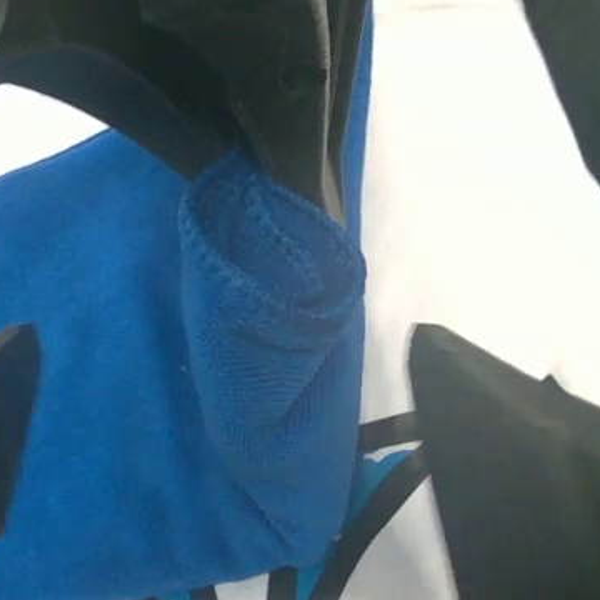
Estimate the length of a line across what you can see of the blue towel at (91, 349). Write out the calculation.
True size ≈ 14.6 cm
Endpoints: (51, 159), (143, 595)
Size in the image = √((143 - 51)² + (595 - 159)²) = 446 px
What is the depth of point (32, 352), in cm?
16.0
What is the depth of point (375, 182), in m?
0.225
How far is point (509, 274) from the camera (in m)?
0.208
